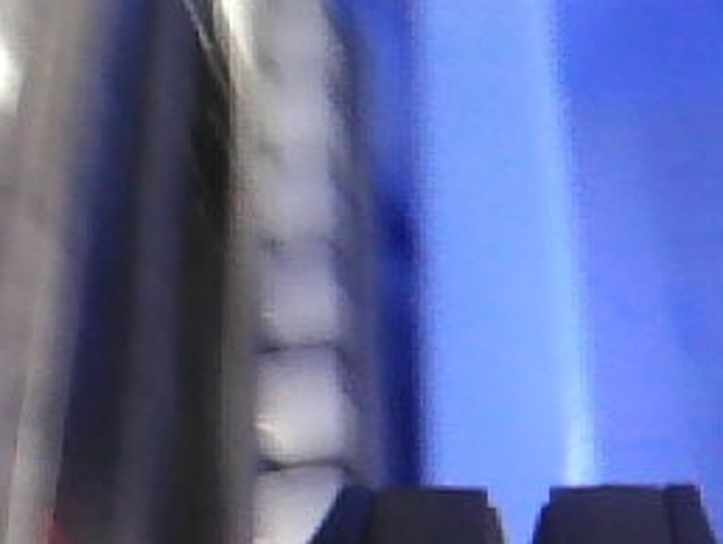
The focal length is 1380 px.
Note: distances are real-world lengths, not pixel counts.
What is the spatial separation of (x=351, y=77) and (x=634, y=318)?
0.376 feet

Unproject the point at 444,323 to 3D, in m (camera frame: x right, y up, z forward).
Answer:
(0.012, -0.007, 0.201)

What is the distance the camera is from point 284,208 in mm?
411

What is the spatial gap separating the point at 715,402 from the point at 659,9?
0.392 ft

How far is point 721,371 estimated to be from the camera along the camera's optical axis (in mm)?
386

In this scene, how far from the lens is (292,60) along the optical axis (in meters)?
0.418

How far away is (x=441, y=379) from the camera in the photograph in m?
0.198

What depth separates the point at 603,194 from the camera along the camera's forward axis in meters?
0.421

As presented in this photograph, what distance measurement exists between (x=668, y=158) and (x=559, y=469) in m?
0.253

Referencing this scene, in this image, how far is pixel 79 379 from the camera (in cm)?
37.5

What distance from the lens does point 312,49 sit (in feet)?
1.385

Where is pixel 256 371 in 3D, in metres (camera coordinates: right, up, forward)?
(-0.029, -0.027, 0.389)

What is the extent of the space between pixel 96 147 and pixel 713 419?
0.617 feet

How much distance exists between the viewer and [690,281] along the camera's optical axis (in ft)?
1.318

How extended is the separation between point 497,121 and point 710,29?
22.0cm

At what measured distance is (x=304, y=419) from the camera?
383mm

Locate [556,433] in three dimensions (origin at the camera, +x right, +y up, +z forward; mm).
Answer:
(27, -22, 192)
